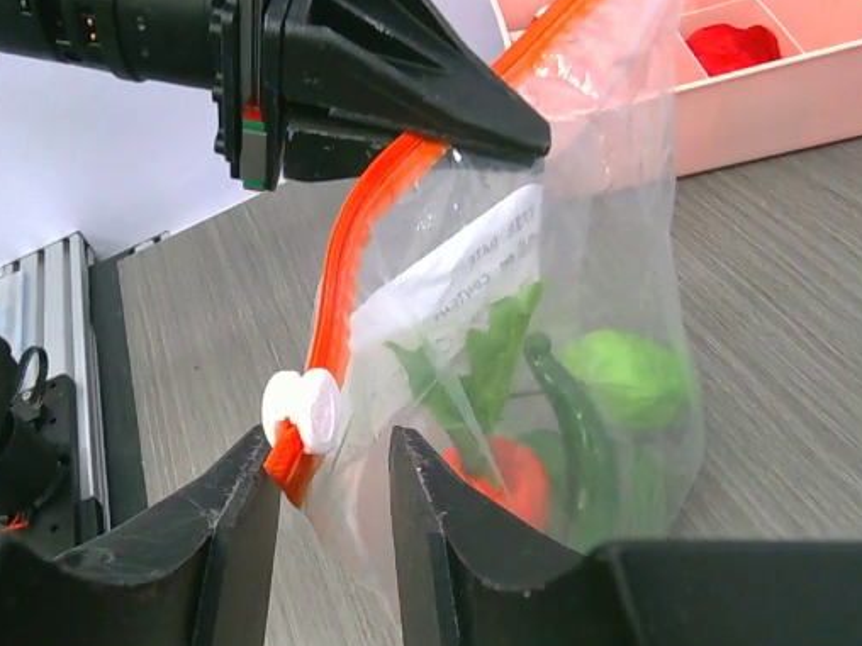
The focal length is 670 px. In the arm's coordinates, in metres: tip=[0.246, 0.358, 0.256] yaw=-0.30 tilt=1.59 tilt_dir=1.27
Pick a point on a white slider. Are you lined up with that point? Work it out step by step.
White slider: pixel (304, 412)
Spot straight below the gripper: (353, 487)
Error right in the image ≈ -0.006 m
Error up in the image ≈ 0.009 m
Image right, in the arm's axes = (cos(yaw), sin(yaw)) = (cos(-0.30), sin(-0.30)) = (0.955, -0.296)
Image up, in the arm's axes = (-sin(yaw), cos(yaw)) = (0.296, 0.955)
Move = error right · image right + error up · image up = -0.006 · (0.955, -0.296) + 0.009 · (0.296, 0.955) = (-0.003, 0.010) m
Target = tip + move = (0.246, 0.358) + (-0.003, 0.010) = (0.243, 0.368) m
Length of the move = √((-0.003)² + 0.010²) = 0.010 m
Lined up (within 0.02 m)? 0.010 < 0.02, so yes
